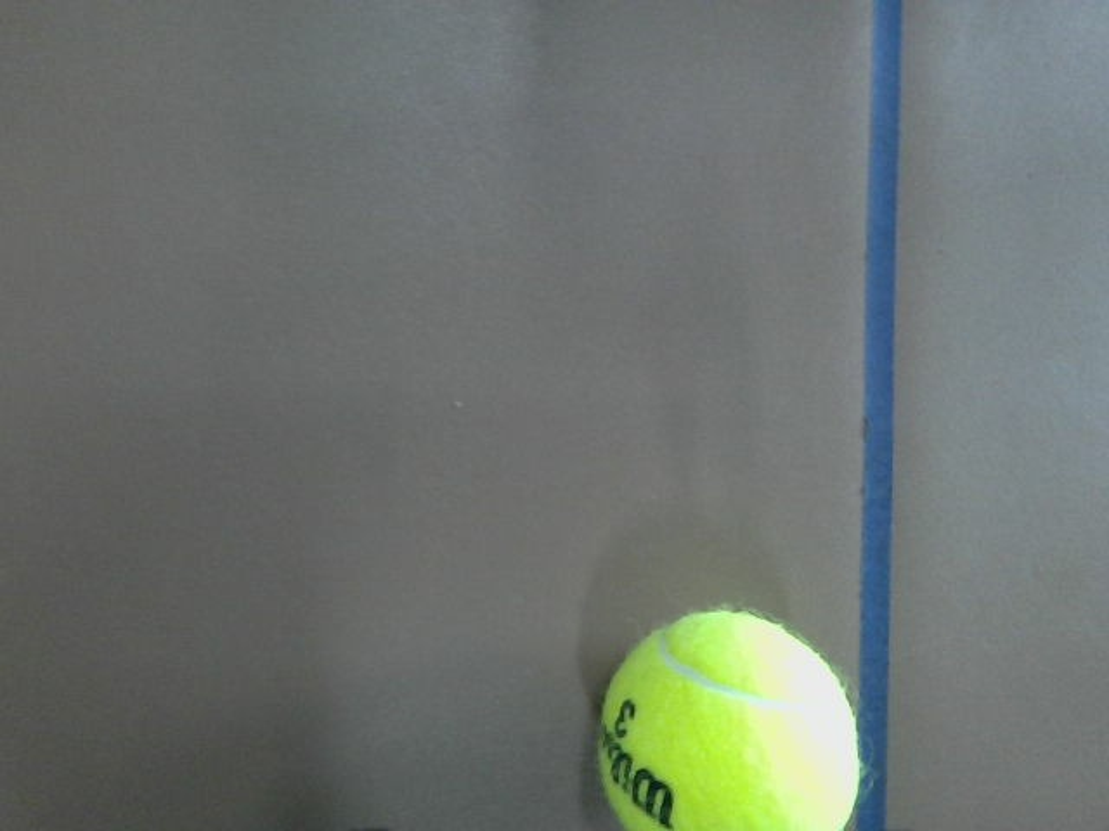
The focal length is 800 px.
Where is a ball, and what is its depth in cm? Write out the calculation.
Pixel: (730, 734)
Endpoints: (602, 720), (853, 720)
Apparent size = 853 - 602 = 251 px
Physical size ~ 6.5 cm
Depth = focal length * physical size / apparent size = 800 * 6.5 / 251 = 20.7 cm
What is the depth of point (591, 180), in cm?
25.1
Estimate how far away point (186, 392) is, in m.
0.23
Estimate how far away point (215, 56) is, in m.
0.24
